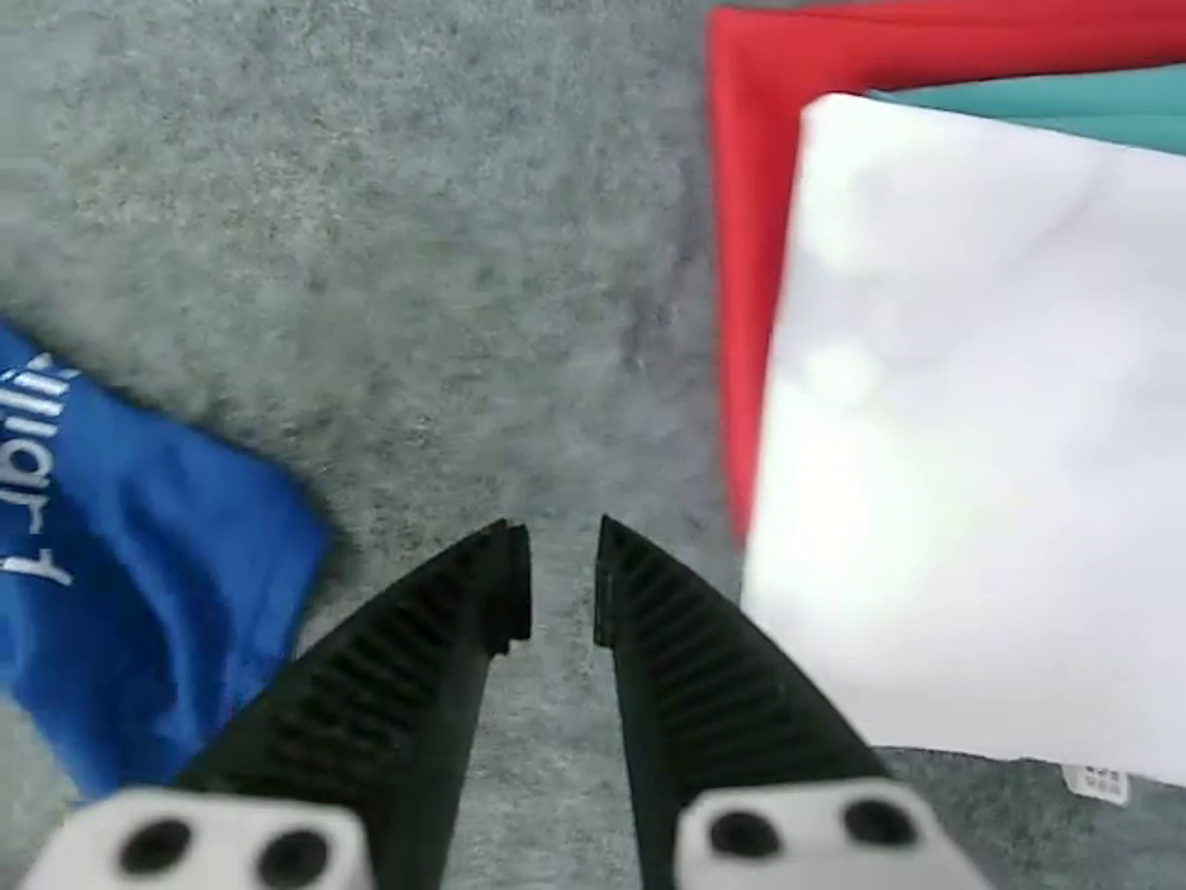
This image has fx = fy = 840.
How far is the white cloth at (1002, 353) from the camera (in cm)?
18.1
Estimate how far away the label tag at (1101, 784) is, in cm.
19.5
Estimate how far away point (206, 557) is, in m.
0.25
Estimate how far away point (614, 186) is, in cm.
22.7
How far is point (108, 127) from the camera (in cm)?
23.0
